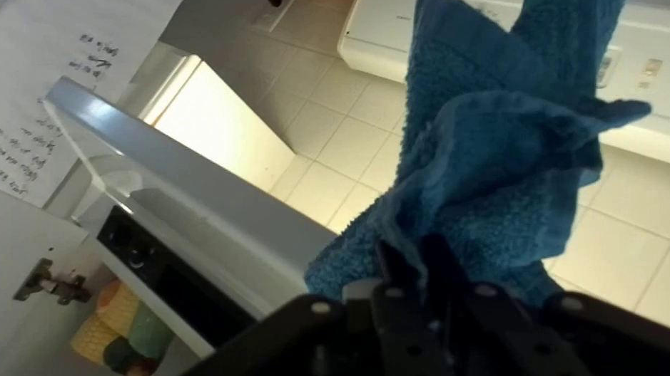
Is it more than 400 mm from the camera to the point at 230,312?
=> Yep
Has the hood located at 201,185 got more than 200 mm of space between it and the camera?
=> Yep
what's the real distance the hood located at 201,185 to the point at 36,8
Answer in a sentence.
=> The straight-line distance between the hood located at 201,185 and the point at 36,8 is 918 mm.
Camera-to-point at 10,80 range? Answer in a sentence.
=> The point at 10,80 lies at roughly 1001 mm from the camera.
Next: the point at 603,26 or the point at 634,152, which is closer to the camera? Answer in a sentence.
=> In the depth comparison of the point at 603,26 and the point at 634,152, the closer one is the point at 603,26.
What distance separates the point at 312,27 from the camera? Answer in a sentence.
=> The point at 312,27 has a depth from the camera of 1197 mm.
